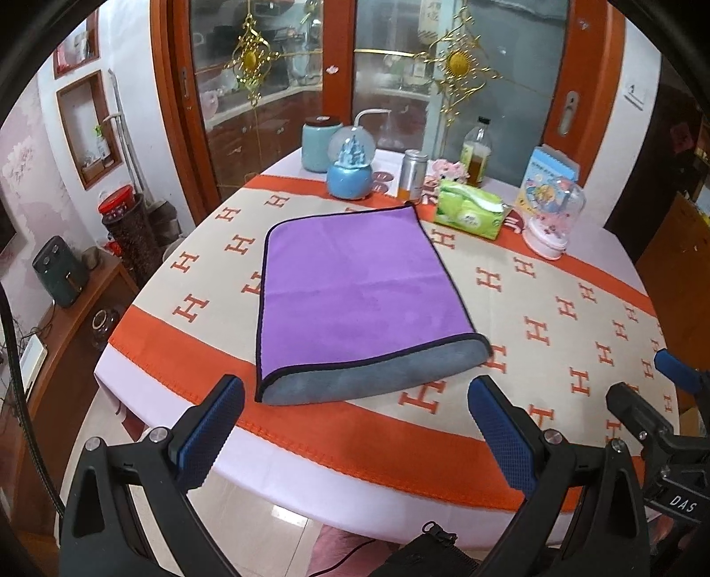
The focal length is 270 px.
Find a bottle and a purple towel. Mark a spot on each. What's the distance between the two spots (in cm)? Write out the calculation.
Bottle: at (477, 149), depth: about 55.5 cm
Purple towel: at (363, 313), depth: about 36.6 cm
Gap across the image: about 49.3 cm
Depth gap = 55.5 - 36.6 = 18.9 cm
Total distance = sqrt(gap across the image^2 + depth gap^2) = sqrt(49.3^2 + 18.9^2) = 52.8 cm
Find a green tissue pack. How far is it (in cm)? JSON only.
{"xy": [464, 207], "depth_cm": 46.6}
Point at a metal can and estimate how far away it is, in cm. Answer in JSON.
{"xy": [412, 175], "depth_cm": 50.3}
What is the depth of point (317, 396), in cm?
28.6
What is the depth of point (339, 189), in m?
0.53
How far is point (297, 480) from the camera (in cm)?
23.5
